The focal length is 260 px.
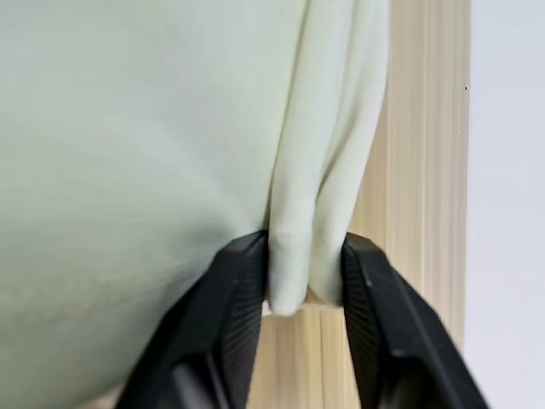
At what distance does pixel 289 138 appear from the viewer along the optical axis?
0.293 feet

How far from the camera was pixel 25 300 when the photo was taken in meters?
0.076

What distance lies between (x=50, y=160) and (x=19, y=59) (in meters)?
0.029

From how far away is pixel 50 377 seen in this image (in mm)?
78

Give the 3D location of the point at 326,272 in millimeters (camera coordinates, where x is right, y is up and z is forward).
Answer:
(16, -17, 84)

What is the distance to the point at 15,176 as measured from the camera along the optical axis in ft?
0.240

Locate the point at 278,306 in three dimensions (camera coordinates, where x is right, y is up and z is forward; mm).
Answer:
(1, -28, 85)

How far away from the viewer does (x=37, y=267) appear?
3.08 inches

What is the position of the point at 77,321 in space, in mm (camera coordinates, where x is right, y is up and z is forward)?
(-64, -33, 83)

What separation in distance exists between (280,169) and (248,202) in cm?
1.6

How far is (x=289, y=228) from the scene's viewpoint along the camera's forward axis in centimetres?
8.2

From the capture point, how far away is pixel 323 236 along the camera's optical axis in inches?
3.38

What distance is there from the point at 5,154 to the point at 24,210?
0.016m

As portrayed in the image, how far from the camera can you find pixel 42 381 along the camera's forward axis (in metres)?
0.076

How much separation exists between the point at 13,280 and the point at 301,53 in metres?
0.119

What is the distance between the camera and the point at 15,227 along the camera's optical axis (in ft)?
0.247

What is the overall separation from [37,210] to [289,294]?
0.080 meters

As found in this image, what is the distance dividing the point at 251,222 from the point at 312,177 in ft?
0.087
